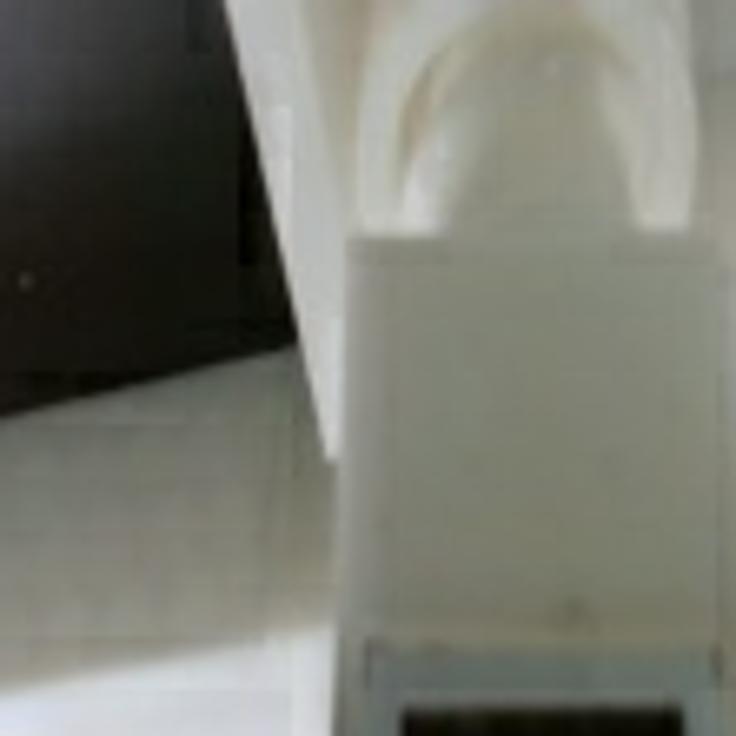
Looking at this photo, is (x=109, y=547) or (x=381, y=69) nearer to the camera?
(x=381, y=69)

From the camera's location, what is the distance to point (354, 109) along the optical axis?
108 mm

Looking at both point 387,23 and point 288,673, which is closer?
point 387,23

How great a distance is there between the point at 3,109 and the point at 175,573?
43 mm

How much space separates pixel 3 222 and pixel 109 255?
0.01m

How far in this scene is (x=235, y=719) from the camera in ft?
0.52

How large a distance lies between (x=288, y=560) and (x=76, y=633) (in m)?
0.03

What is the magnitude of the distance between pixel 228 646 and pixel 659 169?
0.08 metres

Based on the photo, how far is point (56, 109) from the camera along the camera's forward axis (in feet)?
0.48

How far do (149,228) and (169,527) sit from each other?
0.083 ft

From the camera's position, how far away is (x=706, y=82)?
127mm

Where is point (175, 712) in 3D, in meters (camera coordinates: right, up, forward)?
(-0.028, -0.029, 0.159)

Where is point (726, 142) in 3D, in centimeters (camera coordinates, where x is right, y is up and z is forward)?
(4.3, 1.5, 12.3)

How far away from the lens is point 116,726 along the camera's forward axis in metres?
0.16

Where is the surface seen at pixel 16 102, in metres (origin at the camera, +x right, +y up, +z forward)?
(-0.047, 0.020, 0.147)

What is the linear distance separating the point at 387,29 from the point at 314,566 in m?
0.06

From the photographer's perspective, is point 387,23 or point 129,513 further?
point 129,513

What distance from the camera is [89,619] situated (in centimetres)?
15.9

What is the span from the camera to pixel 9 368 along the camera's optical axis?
174mm

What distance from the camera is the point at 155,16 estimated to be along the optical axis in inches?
5.41

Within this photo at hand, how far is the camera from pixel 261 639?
5.86 inches
